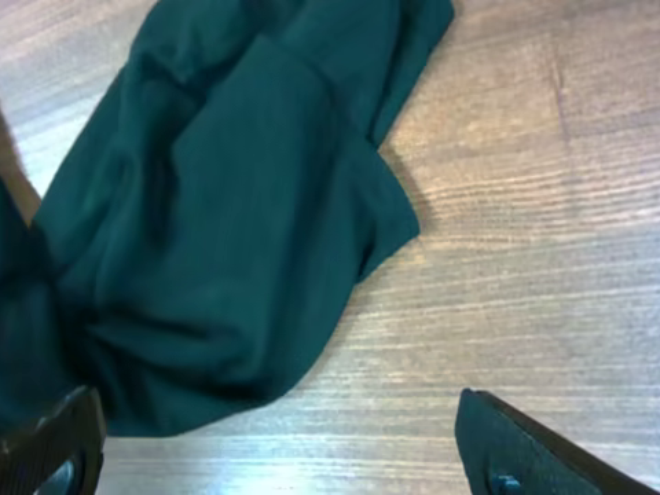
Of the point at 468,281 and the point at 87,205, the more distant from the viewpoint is the point at 87,205.
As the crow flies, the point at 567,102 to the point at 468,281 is four inches.
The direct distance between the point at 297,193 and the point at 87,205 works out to six inches.
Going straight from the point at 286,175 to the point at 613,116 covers six inches.
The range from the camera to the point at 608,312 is eight inches.
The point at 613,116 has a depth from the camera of nine inches.
